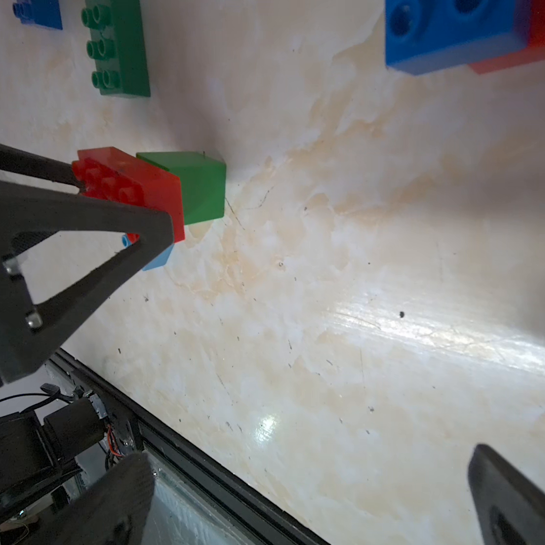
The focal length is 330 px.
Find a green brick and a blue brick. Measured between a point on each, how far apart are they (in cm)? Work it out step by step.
Green brick: pixel (111, 19), depth: about 20.1 cm
Blue brick: pixel (439, 33), depth: about 8.3 cm
Difference across the image: about 18.0 cm
Depth difference = 20.1 - 8.3 = 11.8 cm
Total distance = sqrt(difference across the image^2 + depth difference^2) = sqrt(18.0^2 + 11.8^2) = 21.5 cm
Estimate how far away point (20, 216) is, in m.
0.117
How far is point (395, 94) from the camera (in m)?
0.131
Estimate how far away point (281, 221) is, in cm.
18.5
